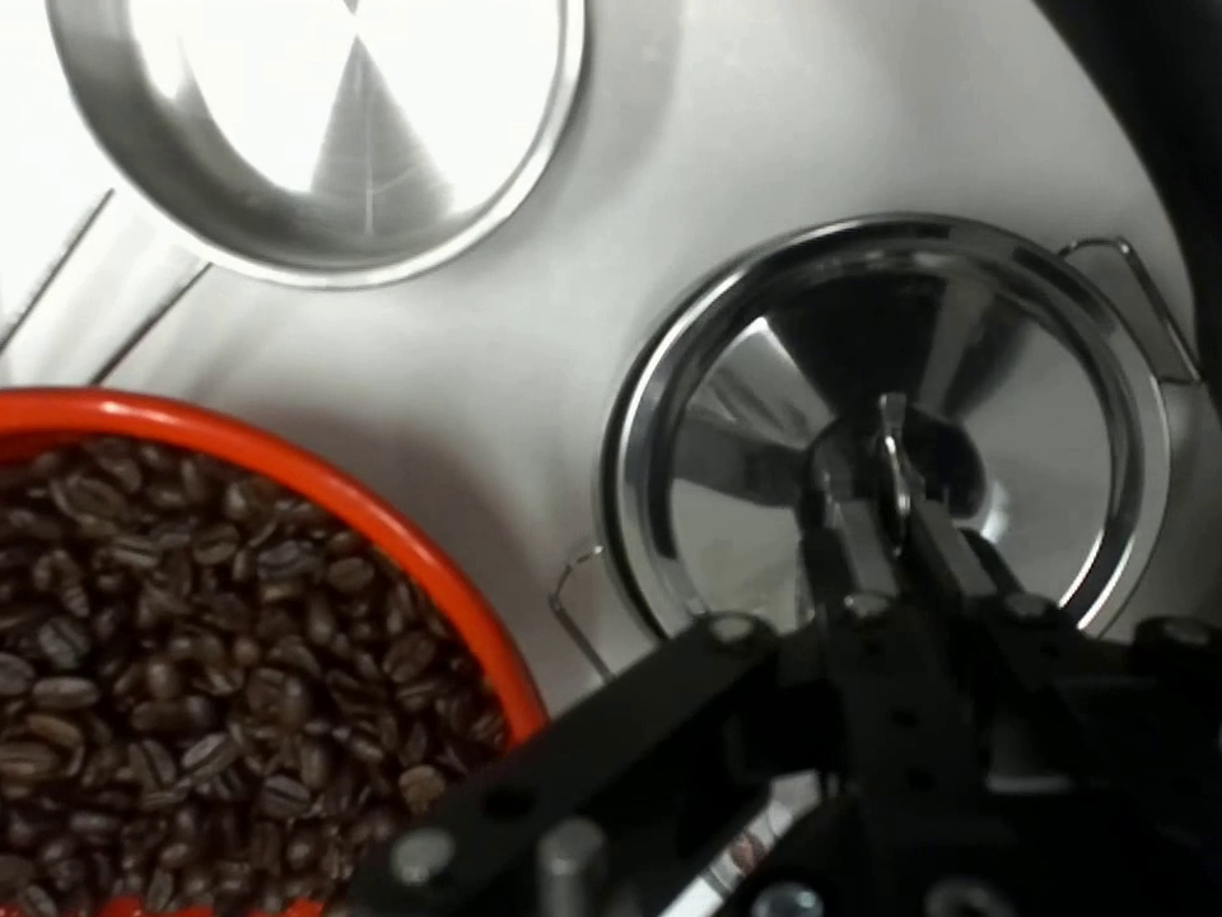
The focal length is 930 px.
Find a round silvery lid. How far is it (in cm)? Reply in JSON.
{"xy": [924, 310], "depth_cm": 17.4}
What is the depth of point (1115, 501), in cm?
18.4
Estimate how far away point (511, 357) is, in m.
0.21
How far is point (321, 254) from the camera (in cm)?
18.7
